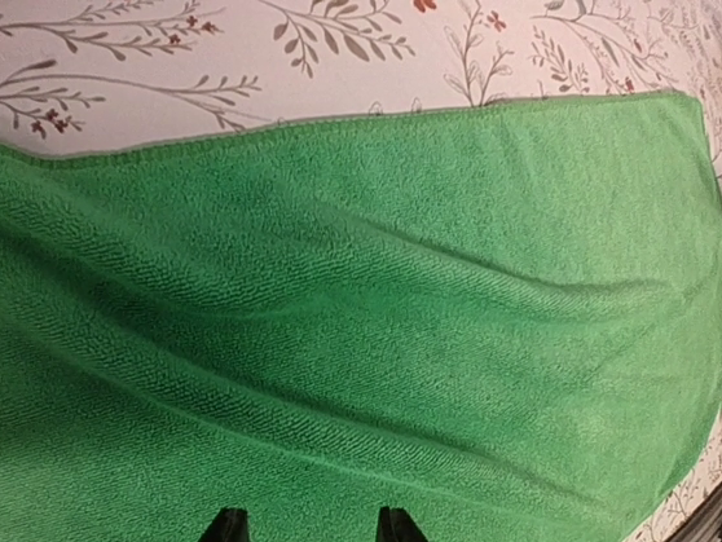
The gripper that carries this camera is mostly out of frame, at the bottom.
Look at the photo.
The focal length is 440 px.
**How far am I from the green towel at pixel (454, 317), measured at the fingertips? Answer in a sentence.**
From the fingertips, the distance to the green towel at pixel (454, 317) comes to 0.106 meters.

